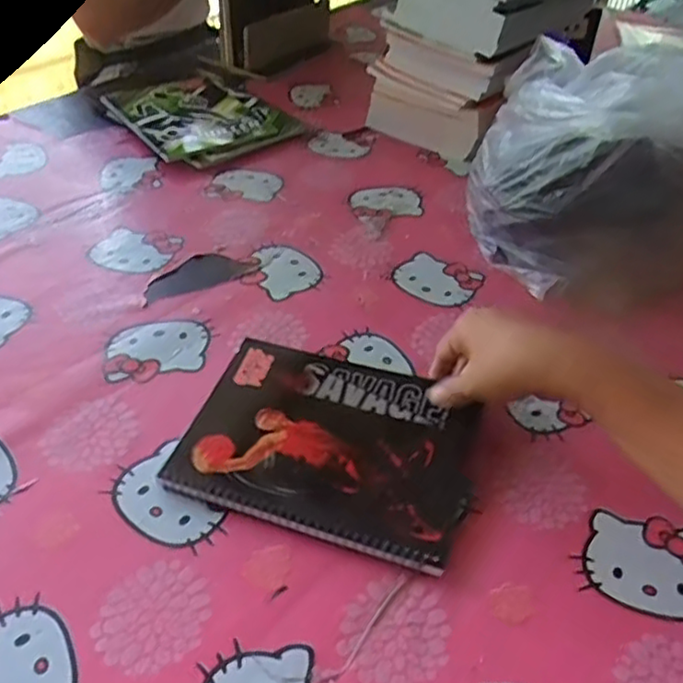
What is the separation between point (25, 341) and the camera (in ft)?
1.833

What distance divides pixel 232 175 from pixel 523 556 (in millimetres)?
537

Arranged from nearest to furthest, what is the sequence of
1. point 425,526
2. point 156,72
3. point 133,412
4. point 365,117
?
point 425,526 < point 133,412 < point 365,117 < point 156,72

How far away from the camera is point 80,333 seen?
56.7cm

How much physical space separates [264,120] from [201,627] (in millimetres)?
660

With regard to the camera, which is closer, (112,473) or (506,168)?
(112,473)

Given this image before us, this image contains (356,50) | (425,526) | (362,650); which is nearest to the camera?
(362,650)

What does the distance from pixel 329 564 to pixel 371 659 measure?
2.42 inches

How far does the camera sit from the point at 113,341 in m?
0.565

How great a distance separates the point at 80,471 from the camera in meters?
0.465

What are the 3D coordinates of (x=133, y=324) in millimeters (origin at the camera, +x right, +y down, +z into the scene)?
(-178, -15, 580)

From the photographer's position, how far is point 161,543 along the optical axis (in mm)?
431

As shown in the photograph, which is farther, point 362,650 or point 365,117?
point 365,117

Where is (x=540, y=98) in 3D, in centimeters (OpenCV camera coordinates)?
(17.1, -20.9, 58.4)

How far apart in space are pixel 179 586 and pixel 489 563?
0.192 meters

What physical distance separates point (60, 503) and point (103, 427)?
6.8 cm

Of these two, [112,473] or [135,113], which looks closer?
[112,473]

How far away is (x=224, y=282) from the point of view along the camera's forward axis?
639 millimetres

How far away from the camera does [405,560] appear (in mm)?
421

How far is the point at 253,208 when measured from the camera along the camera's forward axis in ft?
2.422

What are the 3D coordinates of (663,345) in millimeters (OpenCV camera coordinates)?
(283, 4, 599)

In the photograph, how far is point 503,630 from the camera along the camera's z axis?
0.398 metres

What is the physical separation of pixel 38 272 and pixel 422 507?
1.371 feet
